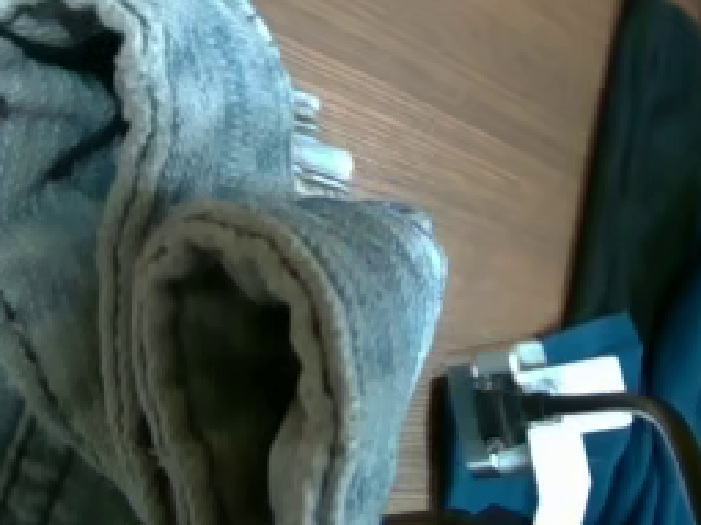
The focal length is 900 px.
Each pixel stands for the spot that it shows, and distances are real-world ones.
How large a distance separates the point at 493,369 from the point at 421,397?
2.14 inches

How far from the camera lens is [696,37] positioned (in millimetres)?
557

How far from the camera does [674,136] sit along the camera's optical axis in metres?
0.546

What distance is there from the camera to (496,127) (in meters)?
0.434

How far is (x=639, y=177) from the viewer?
0.527 metres

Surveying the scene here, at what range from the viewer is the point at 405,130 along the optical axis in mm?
385

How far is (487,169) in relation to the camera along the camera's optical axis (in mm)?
434

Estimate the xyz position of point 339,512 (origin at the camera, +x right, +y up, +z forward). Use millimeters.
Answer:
(-1, -21, 75)

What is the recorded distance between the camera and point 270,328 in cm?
8.8

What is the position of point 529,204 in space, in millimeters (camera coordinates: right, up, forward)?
(89, 30, 465)

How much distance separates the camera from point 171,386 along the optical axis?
8.3 cm

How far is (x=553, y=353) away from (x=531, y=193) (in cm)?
8.7

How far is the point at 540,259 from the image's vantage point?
0.478 metres

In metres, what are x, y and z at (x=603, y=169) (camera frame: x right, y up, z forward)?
(0.139, 0.052, 0.509)
